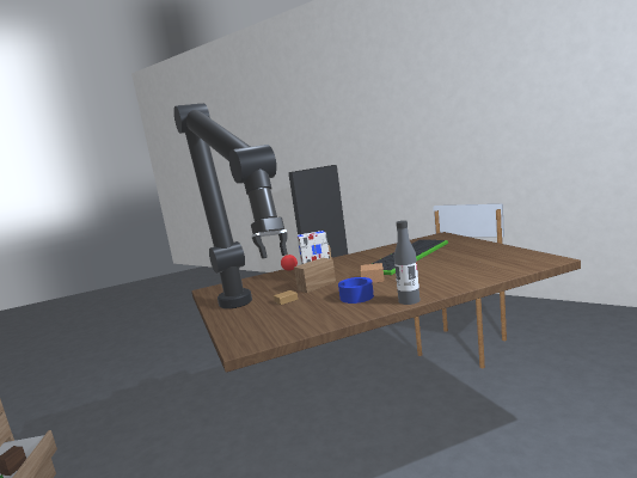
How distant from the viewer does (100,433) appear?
8.000ft

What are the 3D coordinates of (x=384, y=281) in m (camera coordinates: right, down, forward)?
(0.216, 0.140, 1.525)

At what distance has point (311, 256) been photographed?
162.4 centimetres

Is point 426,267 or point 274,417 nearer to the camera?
point 426,267

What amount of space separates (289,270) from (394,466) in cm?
93.0

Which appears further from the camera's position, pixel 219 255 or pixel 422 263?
pixel 422 263

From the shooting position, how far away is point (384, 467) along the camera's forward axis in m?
1.898

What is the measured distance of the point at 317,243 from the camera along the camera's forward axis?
162.0cm

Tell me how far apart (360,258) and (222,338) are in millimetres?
777

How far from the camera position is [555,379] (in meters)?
2.373

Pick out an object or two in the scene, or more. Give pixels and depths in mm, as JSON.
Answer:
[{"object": "block", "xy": [314, 275], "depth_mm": 1535}, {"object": "bottle", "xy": [405, 267], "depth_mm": 1272}]

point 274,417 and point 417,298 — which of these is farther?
point 274,417

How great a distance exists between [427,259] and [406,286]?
0.455 metres

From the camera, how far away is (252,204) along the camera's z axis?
1.118m

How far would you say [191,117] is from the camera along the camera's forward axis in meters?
1.404

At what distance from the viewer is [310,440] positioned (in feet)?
7.030

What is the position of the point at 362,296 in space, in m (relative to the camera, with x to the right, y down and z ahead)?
(0.130, 0.171, 1.361)

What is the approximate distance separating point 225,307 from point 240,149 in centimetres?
57.0
